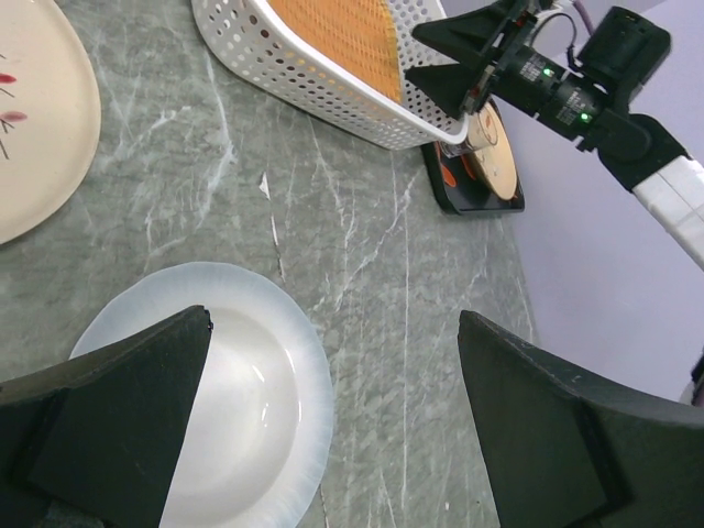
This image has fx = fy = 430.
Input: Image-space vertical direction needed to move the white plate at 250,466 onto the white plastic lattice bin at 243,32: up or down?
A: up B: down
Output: A
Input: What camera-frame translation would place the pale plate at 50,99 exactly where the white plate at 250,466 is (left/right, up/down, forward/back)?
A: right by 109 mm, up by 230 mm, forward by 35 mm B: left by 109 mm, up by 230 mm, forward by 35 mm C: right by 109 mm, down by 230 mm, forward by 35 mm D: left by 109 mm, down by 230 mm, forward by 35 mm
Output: C
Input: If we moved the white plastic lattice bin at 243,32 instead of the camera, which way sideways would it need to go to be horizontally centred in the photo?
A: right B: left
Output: A
